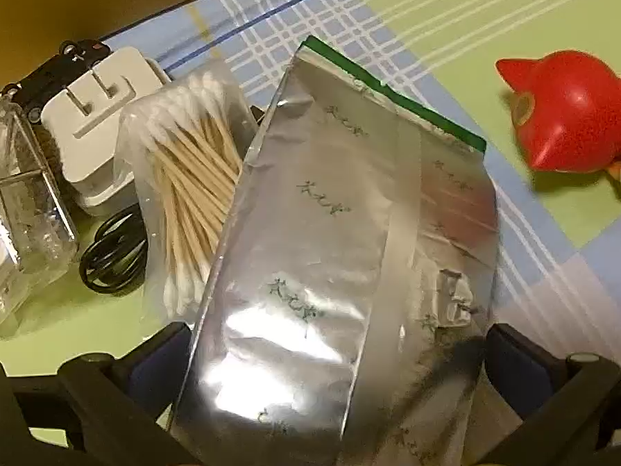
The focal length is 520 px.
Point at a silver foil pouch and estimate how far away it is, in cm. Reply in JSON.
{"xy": [337, 341], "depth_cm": 12.3}
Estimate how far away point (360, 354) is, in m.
0.12
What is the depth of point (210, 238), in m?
0.16
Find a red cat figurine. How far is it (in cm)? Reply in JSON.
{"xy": [580, 119], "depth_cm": 15.6}
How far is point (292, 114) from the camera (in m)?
0.16
